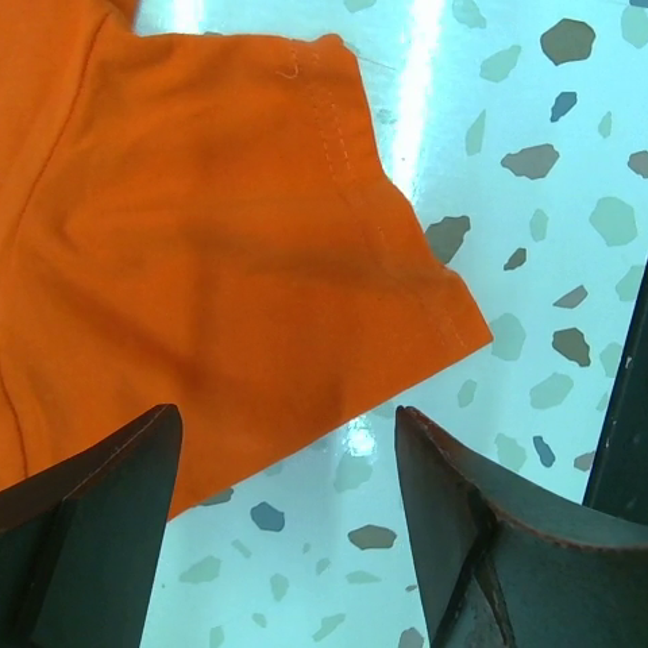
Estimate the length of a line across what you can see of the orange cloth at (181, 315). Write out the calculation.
Actual size ≈ 17.6 cm
Opposite edges: (181, 35), (181, 510)
Size in the image = 510 - 35 = 475 px
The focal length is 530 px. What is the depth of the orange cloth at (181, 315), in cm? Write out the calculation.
Distance from the camera = focal length × actual size / size in the image = 530 × 17.6 / 475 = 19.6 cm
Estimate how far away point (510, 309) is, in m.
0.203
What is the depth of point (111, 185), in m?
0.180
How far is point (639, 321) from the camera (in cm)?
20.8
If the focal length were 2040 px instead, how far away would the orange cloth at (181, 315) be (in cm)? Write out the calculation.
Distance from the camera = focal length × actual size / size in the image = 2040 × 17.6 / 475 = 75.6 cm
